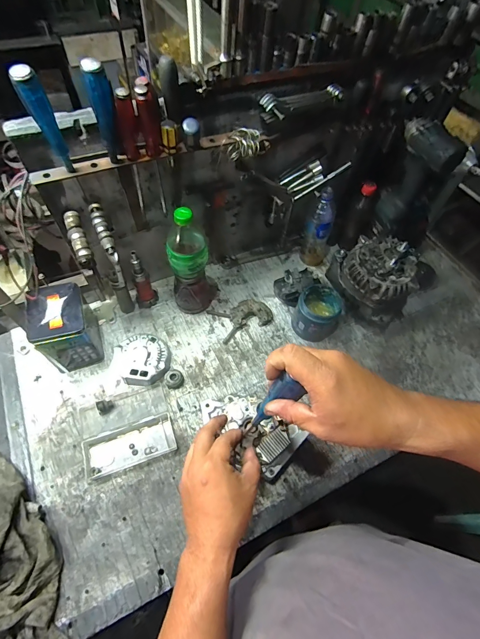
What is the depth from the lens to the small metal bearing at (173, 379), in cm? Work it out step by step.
Opposite edges: (173, 368), (173, 389)
True size parallel to the image plane ≈ 4.4 cm
Size in pixels = 389 − 368 = 21 px
Focal length ≈ 330 px
Distance from the camera = focal length × true size ÷ size in pixels = 330 × 4.4 ÷ 21 = 69.1 cm
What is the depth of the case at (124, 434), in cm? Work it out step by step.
Opposite edges: (81, 450), (171, 420)
True size parallel to the image plane ≈ 17.9 cm
Size in pixels = √((171 − 81)² + (450 − 420)²) = 95 px
Distance from the camera = focal length × true size ÷ size in pixels = 330 × 17.9 ÷ 95 = 62.2 cm
